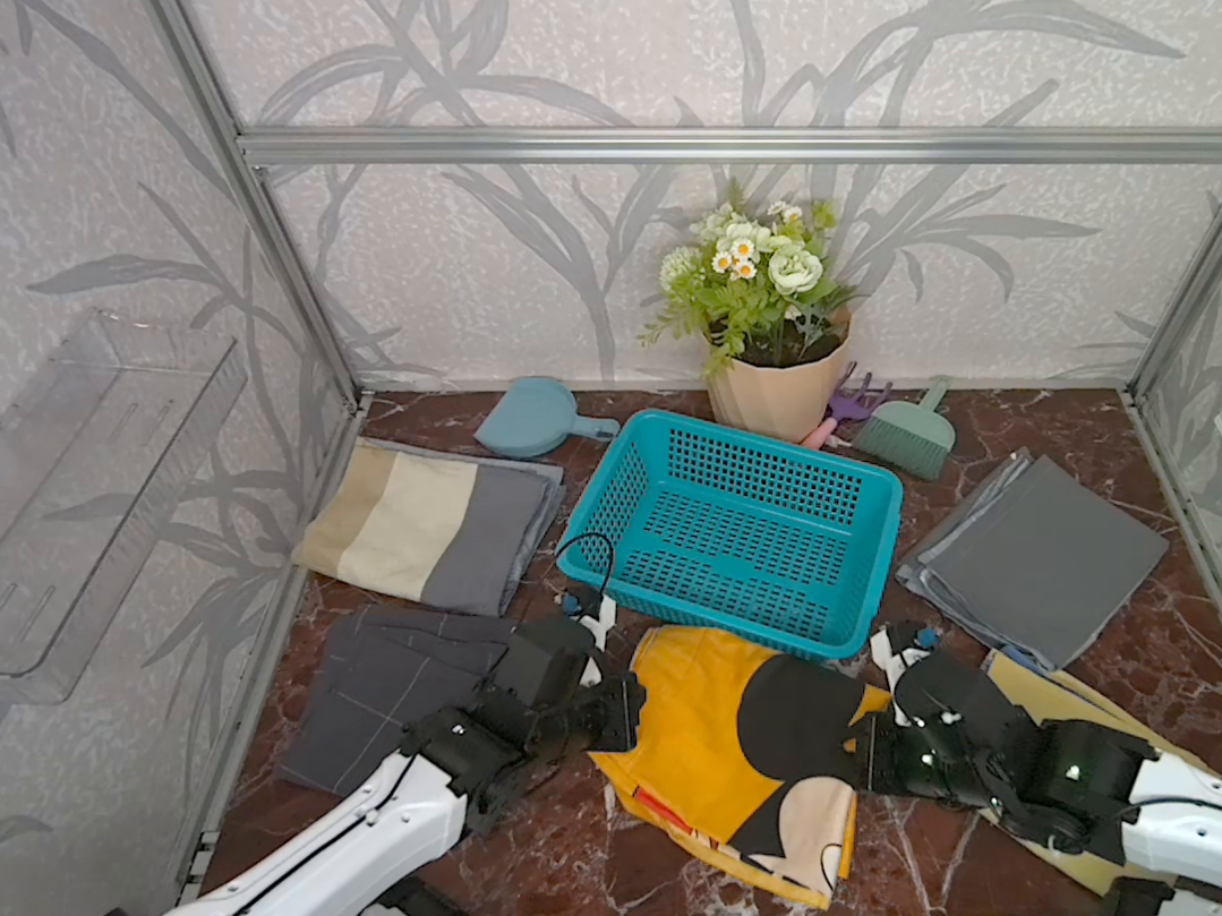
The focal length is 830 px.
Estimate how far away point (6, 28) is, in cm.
67.5
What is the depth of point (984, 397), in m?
1.233
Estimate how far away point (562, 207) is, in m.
1.056
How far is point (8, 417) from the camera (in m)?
0.675
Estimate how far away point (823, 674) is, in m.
0.875
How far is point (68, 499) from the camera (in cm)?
75.0
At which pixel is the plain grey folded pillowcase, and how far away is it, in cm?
(1028, 536), 108.6 cm
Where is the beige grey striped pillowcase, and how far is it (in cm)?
(433, 527), 106.3 cm
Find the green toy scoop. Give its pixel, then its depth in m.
(913, 435), 1.171 m
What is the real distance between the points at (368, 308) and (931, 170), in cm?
77.5
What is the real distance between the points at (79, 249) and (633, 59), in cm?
56.9
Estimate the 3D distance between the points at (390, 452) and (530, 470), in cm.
18.7
